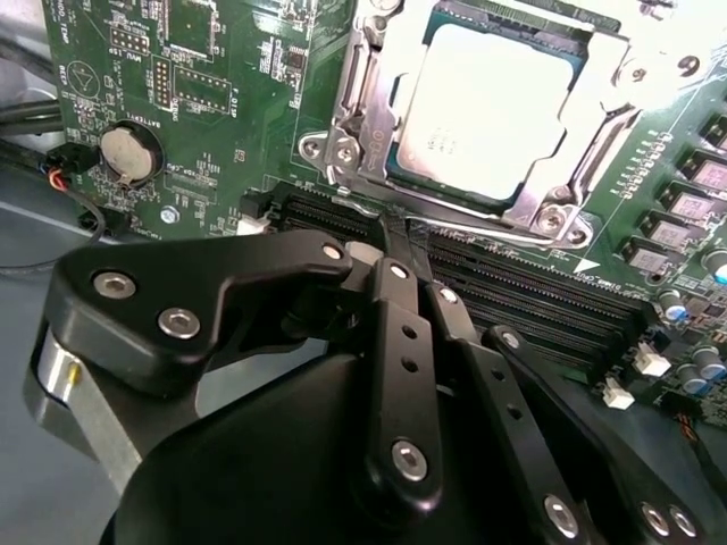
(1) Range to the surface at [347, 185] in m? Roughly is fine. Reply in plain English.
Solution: The camera sees the surface at [347, 185] at a depth of 0.15 metres.
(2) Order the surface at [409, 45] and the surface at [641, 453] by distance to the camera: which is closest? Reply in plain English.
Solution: Between the surface at [409, 45] and the surface at [641, 453], the one closer to the camera is the surface at [409, 45].
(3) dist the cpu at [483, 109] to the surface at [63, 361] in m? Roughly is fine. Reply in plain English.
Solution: As the crow flies, the cpu at [483, 109] to the surface at [63, 361] is 0.12 metres.
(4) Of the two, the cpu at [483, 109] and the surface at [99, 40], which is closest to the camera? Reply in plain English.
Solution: Between the cpu at [483, 109] and the surface at [99, 40], the one that comes first in depth is the cpu at [483, 109].
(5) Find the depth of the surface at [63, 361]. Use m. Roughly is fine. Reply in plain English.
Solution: The camera sees the surface at [63, 361] at a depth of 0.07 metres.
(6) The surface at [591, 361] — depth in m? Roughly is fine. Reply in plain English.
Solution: The depth of the surface at [591, 361] is 0.17 metres.
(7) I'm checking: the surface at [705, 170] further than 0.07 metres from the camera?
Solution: Yep.
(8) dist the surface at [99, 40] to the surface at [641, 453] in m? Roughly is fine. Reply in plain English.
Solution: The estimated distance from the surface at [641, 453] to the surface at [99, 40] is 0.24 metres.
